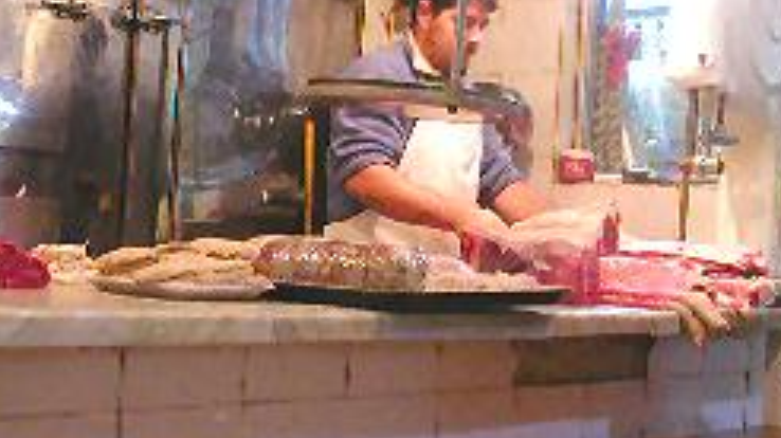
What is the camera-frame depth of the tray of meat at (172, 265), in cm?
281.8
